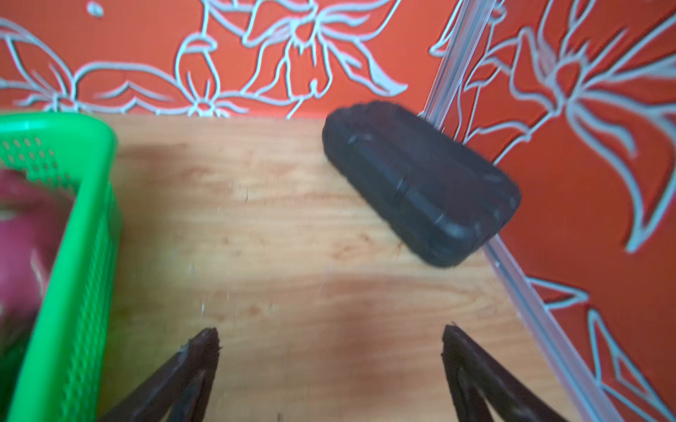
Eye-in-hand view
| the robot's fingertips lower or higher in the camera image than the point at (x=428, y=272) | lower |
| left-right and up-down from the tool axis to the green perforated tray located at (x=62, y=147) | 26.9 cm left, 3.2 cm up |
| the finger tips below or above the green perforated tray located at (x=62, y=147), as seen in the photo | below |
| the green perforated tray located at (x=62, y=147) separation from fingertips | 31.9 cm |
